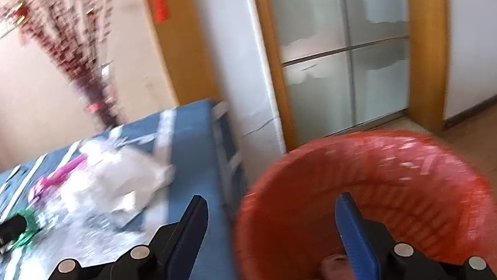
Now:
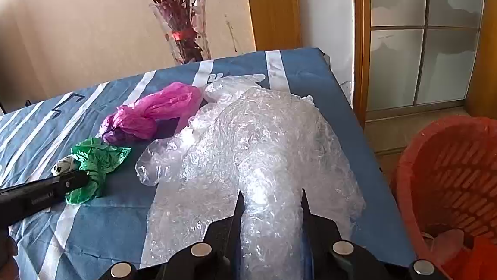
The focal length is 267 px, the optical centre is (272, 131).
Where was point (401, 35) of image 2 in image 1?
[325, 62]
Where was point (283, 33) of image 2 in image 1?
[199, 86]
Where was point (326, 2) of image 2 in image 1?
[235, 48]
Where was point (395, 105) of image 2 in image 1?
[334, 130]
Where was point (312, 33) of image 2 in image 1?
[227, 81]
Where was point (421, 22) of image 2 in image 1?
[343, 45]
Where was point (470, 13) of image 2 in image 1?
[393, 23]
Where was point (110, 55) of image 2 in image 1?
[53, 128]
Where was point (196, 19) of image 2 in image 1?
[107, 89]
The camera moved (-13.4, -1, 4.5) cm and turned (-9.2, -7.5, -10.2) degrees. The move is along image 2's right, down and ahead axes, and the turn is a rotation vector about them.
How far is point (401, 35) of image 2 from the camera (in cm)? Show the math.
In image 1: (325, 62)
Lens distortion: too large to triangulate
Estimated depth ≈ 120.2 cm
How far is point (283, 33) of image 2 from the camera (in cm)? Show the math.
In image 1: (199, 86)
Lens distortion: too large to triangulate
Estimated depth ≈ 86.5 cm
